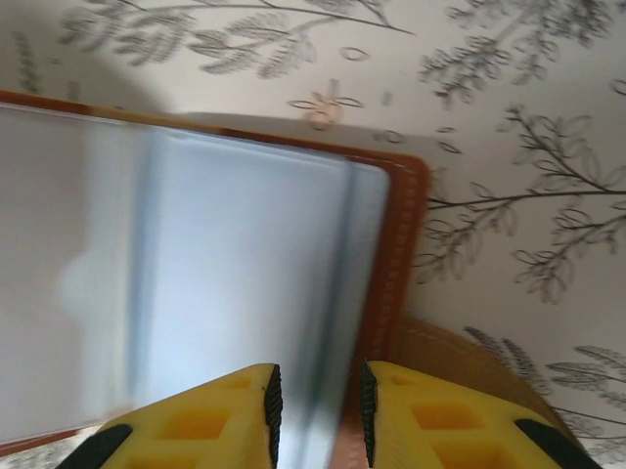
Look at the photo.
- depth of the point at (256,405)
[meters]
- 0.068m
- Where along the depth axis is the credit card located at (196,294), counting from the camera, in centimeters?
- 11.4cm
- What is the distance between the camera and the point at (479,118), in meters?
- 0.092m
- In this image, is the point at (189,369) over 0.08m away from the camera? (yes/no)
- yes
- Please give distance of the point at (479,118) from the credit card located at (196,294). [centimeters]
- 9.1cm
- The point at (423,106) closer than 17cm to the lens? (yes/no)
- yes
